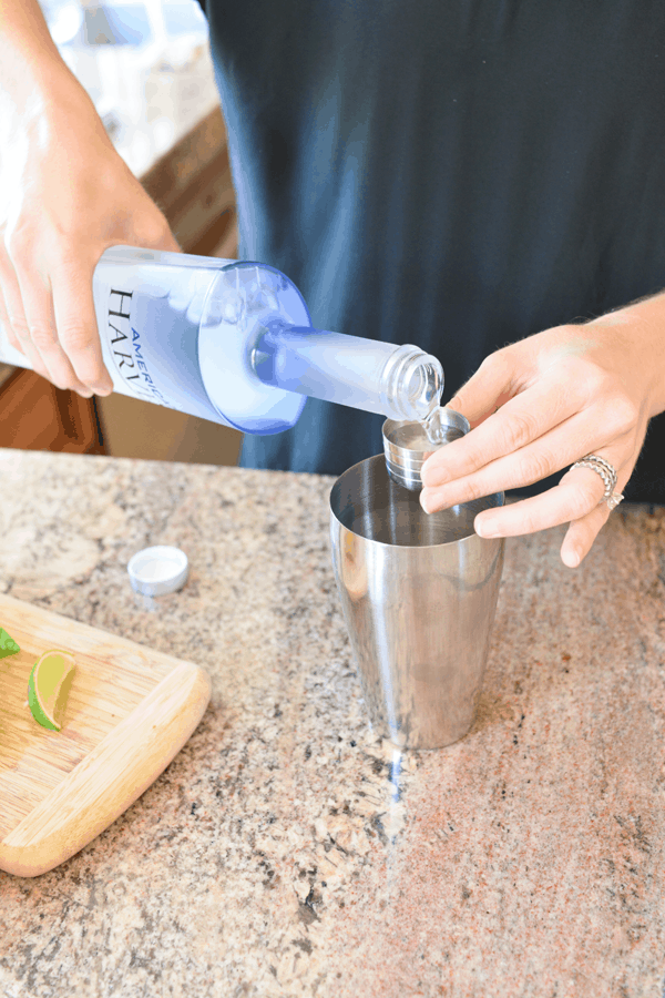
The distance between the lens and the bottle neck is 57.5 cm.
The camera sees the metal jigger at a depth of 61.2 cm.
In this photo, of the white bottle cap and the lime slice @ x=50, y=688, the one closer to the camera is the lime slice.
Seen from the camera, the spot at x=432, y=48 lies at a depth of 74.0 cm.
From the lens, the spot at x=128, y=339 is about 65.0 cm away.
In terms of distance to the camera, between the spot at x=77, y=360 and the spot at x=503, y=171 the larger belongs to the spot at x=503, y=171.
